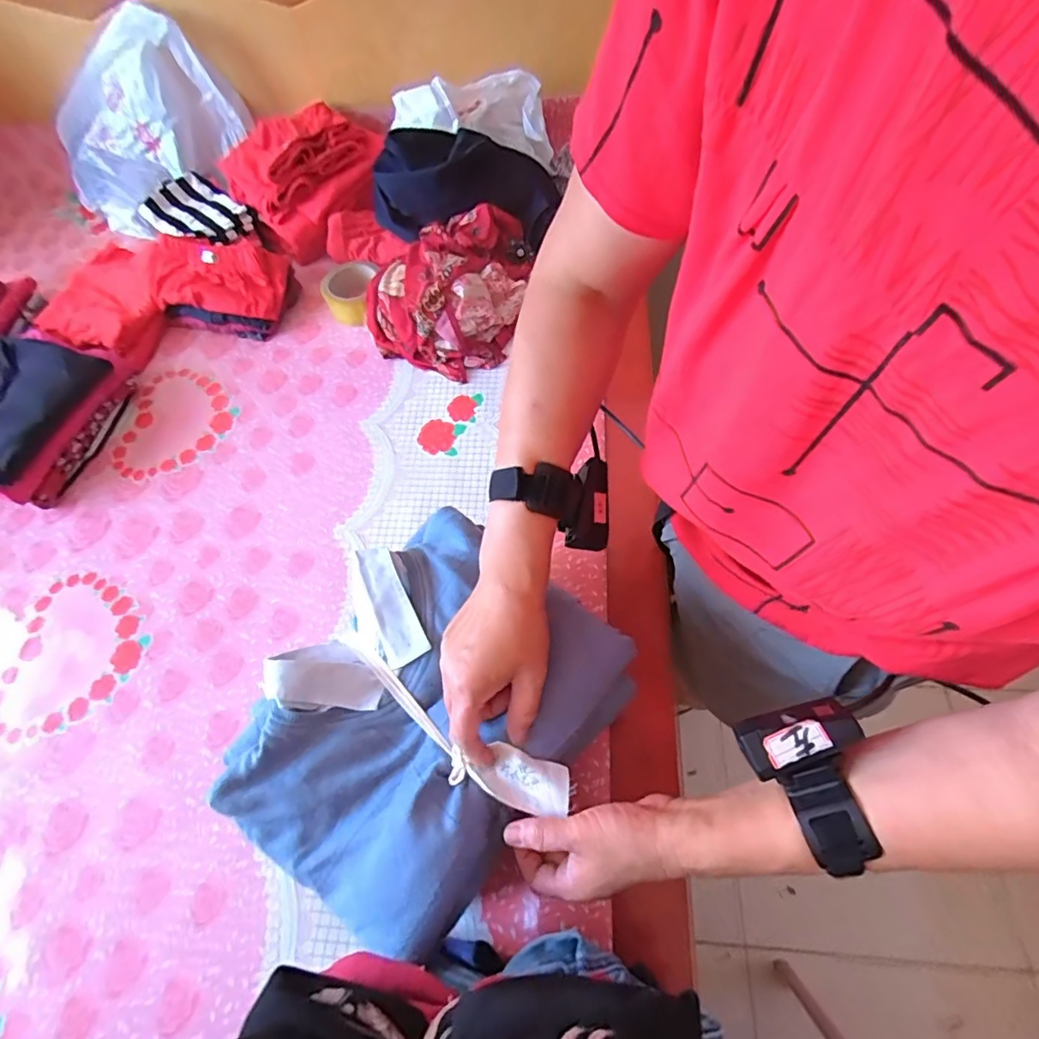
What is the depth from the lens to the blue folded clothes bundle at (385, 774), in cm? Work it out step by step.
Edges: (565, 591), (323, 904)
True size across the view ≈ 31.7 cm
Size in the image = √((565 − 323)² + (904 − 591)²) = 396 px
Focal length ≈ 530 px
Distance = focal length × true size ÷ size in the image = 530 × 31.7 ÷ 396 = 42.4 cm
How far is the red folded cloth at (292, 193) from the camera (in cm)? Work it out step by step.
Edges: (267, 226), (372, 122)
True size across the view ≈ 24.8 cm
Size in the image = √((372 − 267)² + (226 − 122)²) = 148 px
Distance = focal length × true size ÷ size in the image = 530 × 24.8 ÷ 148 = 88.8 cm
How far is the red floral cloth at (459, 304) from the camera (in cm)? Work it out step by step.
Edges: (462, 213), (462, 383)
True size across the view ≈ 25.8 cm
Size in the image = 383 − 213 = 170 px
Distance = focal length × true size ÷ size in the image = 530 × 25.8 ÷ 170 = 80.4 cm
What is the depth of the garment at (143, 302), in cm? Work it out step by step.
Edges: (35, 320), (292, 286)
True size across the view ≈ 41.0 cm
Size in the image = √((292 − 35)² + (320 − 286)²) = 259 px
Distance = focal length × true size ÷ size in the image = 530 × 41.0 ÷ 259 = 83.9 cm
